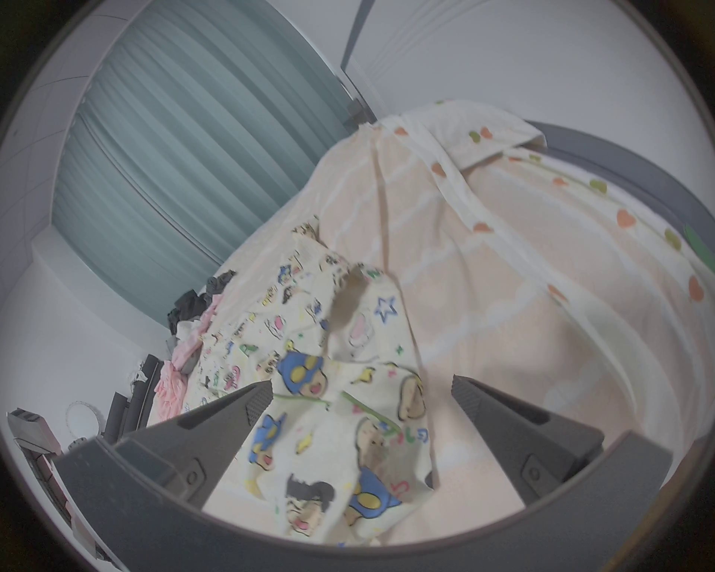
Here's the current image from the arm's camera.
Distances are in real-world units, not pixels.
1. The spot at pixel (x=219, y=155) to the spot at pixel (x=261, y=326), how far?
59.9 in
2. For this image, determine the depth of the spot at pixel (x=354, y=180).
11.0 in
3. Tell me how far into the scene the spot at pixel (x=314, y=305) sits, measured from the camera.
8.5 in
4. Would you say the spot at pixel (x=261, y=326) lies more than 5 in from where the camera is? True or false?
true
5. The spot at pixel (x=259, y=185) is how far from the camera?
50.6 in
